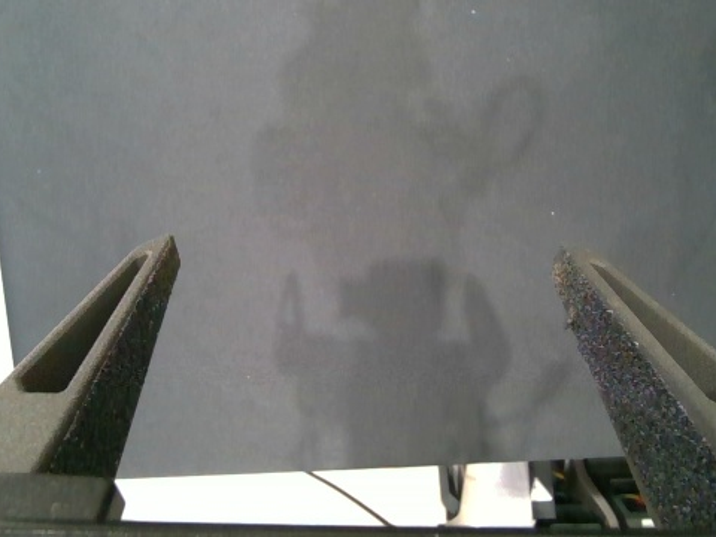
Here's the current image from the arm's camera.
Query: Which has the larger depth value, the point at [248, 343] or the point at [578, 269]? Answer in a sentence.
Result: Out of the point at [248, 343] and the point at [578, 269], the one further from the camera is the point at [248, 343].
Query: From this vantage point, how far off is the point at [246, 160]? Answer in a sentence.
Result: The distance from the camera to the point at [246, 160] is 289 mm.
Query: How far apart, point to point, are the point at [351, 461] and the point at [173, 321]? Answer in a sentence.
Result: The point at [351, 461] and the point at [173, 321] sit about 140 mm from each other.
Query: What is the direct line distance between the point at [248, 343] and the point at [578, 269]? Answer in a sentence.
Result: The actual distance between the point at [248, 343] and the point at [578, 269] is close to 219 mm.
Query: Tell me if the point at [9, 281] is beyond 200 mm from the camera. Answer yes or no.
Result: yes
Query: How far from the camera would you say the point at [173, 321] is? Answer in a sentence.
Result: The point at [173, 321] is at a depth of 297 mm.
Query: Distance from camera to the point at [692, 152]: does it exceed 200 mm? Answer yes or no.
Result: yes
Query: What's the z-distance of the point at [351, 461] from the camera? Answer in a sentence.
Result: Measured from the camera, the point at [351, 461] is 294 mm away.
